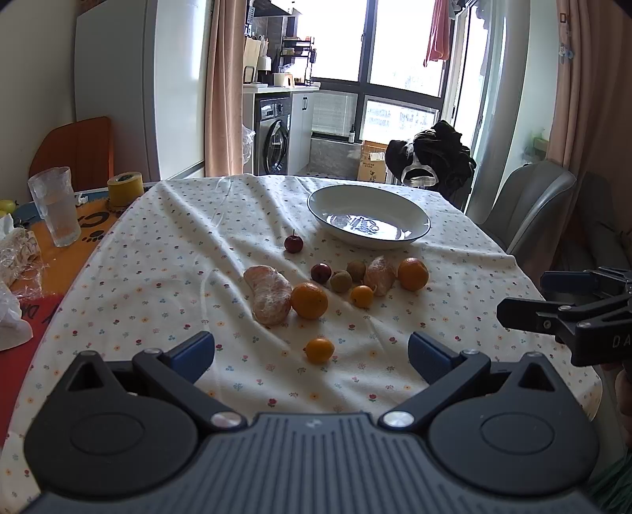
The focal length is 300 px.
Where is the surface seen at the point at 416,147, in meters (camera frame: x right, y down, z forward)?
(0.505, -0.559, 1.274)

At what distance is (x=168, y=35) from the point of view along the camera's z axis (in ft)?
2.387

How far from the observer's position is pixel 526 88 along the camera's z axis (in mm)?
910

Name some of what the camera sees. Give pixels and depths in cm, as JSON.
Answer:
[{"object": "white flower-print tablecloth", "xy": [189, 253], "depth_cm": 38.9}]

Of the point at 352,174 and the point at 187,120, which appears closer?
the point at 187,120

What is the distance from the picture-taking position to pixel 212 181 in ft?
2.039

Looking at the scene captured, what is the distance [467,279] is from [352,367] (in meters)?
0.247

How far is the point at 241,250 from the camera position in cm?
40.4

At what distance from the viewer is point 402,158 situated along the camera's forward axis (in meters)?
1.302

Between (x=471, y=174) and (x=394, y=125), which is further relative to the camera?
(x=394, y=125)

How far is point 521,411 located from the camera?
5.1cm

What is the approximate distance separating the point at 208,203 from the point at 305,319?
336 millimetres

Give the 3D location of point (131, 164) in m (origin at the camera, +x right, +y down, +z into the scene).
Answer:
(-0.712, -0.391, 0.951)

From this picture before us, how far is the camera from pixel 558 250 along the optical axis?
3.463 ft

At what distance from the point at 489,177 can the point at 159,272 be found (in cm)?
147.1

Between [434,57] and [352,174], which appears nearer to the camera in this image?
[434,57]

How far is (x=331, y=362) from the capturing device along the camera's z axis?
0.881ft

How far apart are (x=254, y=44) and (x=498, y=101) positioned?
56.06 inches
